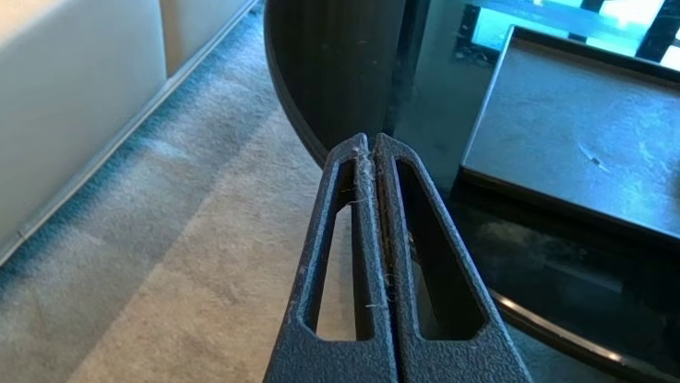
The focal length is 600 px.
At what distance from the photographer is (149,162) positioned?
1104 mm

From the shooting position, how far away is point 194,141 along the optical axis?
1.15m

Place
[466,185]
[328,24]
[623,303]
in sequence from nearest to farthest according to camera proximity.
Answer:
[623,303] → [466,185] → [328,24]

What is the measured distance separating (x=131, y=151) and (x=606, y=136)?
85.0 centimetres

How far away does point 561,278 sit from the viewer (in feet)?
1.50

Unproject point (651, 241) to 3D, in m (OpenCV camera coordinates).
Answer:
(0.246, 0.040, 0.483)

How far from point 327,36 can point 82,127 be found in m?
0.42

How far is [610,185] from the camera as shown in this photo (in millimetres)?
526

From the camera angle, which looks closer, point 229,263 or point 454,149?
point 454,149

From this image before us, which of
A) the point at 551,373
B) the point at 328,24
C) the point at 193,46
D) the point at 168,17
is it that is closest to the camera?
the point at 328,24

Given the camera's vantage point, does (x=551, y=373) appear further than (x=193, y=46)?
No

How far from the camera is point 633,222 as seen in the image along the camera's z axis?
0.48m

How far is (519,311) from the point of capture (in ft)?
1.43

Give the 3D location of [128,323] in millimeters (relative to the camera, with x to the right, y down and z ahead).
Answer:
(-314, 196, 883)

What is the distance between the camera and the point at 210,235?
1004mm

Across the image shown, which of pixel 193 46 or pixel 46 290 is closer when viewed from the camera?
pixel 46 290

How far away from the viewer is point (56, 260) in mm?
948

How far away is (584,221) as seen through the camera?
0.49m

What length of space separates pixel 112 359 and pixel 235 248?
0.837 feet

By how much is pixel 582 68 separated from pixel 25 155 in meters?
0.67

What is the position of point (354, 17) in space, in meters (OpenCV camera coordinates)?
(0.016, -0.198, 0.684)

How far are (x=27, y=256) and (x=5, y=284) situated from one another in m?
0.06
